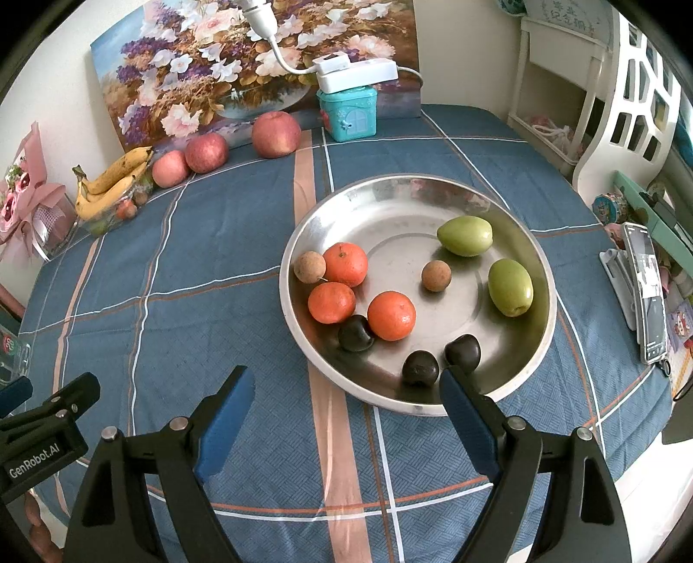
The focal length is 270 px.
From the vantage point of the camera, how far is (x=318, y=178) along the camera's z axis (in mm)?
299

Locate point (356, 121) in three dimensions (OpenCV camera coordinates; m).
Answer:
(0.016, -0.261, 0.333)

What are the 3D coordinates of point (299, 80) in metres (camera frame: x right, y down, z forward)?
(-0.075, -0.356, 0.325)

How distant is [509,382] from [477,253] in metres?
0.119

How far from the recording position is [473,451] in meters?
0.070

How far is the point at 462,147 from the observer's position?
0.329 meters

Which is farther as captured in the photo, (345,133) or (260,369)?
(345,133)

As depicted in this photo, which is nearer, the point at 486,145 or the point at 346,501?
the point at 346,501

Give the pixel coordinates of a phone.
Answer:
(648, 290)

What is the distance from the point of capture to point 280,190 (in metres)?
0.298

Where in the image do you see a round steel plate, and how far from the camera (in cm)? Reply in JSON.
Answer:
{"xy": [390, 208], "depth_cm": 26.3}

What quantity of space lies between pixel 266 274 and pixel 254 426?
0.137 m

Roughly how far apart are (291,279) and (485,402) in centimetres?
16.3

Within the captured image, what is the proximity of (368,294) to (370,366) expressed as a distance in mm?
62

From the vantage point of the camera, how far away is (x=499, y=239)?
0.740ft

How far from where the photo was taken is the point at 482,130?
0.367m

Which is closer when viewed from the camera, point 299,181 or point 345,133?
point 299,181

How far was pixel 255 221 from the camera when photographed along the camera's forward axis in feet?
0.915

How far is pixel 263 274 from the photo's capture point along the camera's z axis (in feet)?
0.796
